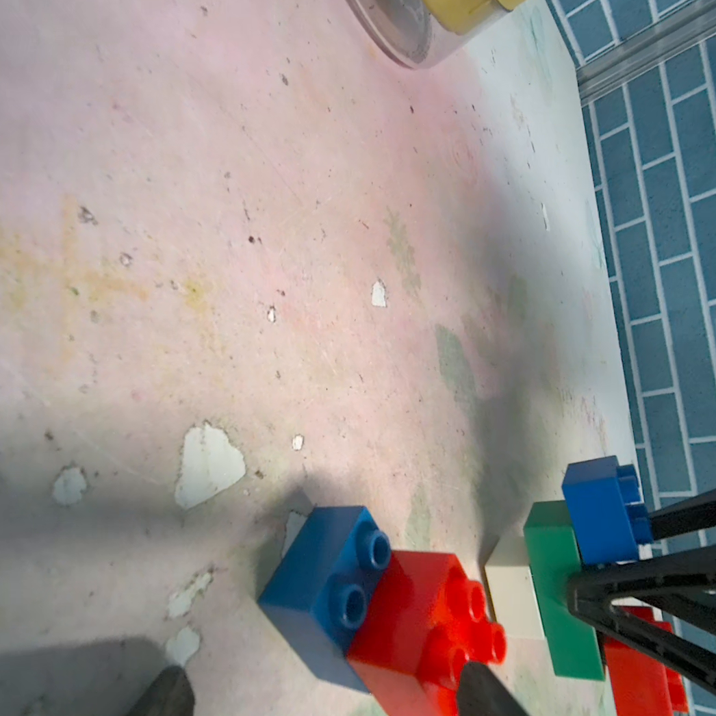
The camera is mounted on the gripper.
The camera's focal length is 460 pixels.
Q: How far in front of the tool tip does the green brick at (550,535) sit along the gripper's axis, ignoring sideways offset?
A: 87 mm.
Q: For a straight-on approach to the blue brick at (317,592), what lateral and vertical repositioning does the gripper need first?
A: Left by 2 mm, up by 5 mm.
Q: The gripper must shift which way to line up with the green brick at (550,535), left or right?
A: Right.
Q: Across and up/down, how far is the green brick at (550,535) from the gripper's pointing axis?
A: Right by 94 mm, down by 43 mm.
